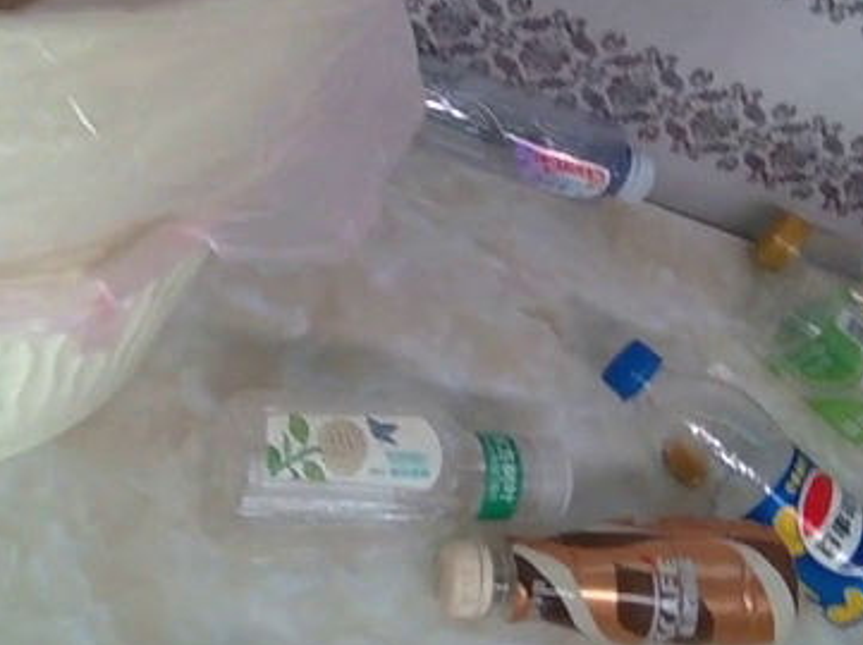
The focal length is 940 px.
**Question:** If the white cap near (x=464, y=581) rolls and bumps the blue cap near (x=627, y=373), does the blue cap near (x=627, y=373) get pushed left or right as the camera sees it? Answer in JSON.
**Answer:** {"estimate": "right"}

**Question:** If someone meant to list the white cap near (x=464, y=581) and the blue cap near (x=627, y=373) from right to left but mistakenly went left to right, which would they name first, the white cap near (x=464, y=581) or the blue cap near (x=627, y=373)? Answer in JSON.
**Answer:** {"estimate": "the white cap"}

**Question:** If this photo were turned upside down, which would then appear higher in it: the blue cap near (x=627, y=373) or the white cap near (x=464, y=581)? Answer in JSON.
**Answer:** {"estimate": "the white cap"}

